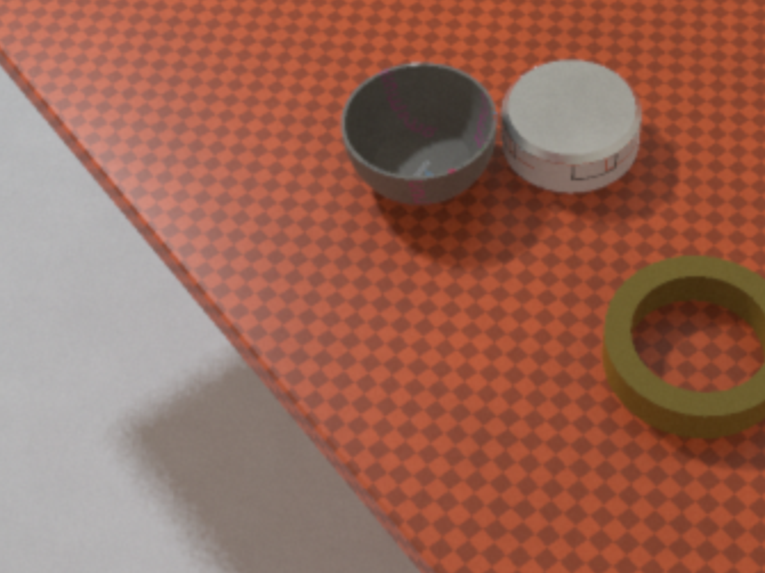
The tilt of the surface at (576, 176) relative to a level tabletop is 90 deg.
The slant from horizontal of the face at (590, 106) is 0 deg.
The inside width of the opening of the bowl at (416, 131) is 9 centimeters.
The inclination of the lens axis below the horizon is 54 deg.
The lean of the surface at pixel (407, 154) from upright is 90 deg.
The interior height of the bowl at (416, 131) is 4 centimeters.
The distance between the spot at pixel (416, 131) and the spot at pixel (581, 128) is 11 centimeters.
